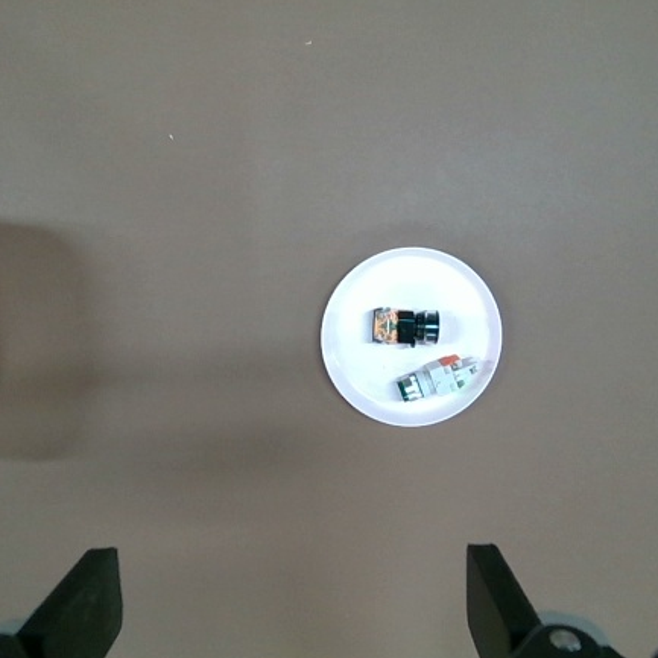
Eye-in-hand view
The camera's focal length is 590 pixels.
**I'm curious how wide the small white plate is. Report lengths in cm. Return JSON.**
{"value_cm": 18.5}

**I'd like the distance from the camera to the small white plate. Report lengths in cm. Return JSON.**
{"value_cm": 60.8}

